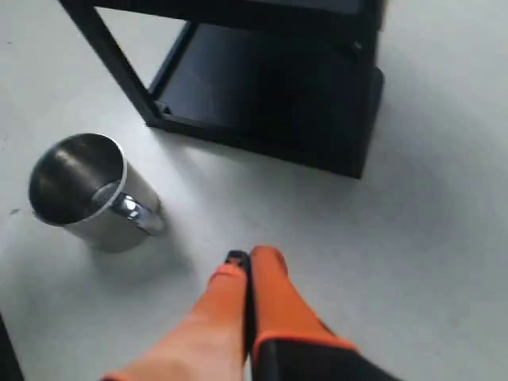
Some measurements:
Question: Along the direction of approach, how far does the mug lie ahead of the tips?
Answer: 9.8 in

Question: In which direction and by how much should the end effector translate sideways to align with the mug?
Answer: 6.3 in to the left

